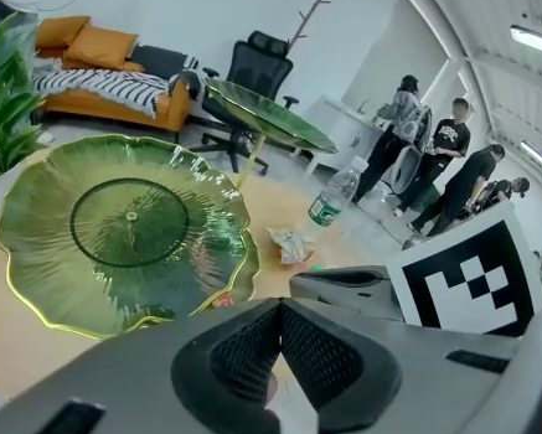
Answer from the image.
> How far away does pixel (x=452, y=257) sit from the point where this was shot? Report lengths in cm.
approx. 6.2 cm
> From this vantage point, how far off is pixel (x=340, y=174)? Report lengths in cm.
approx. 37.4 cm
> Tell me the distance from the viewpoint to pixel (x=297, y=44). Report lengths in cm.
approx. 138.4 cm
